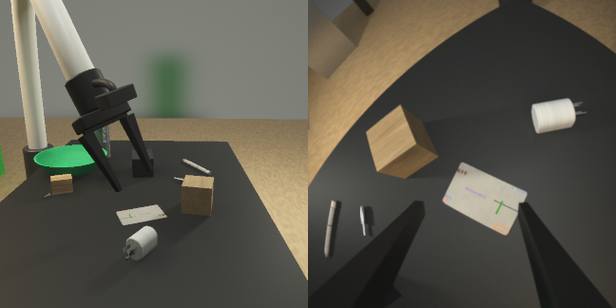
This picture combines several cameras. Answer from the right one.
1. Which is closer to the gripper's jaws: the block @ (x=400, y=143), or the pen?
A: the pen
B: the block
B
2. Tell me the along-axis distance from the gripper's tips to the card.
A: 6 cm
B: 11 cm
A
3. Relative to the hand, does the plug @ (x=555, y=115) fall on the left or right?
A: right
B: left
A
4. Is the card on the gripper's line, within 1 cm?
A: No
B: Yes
A
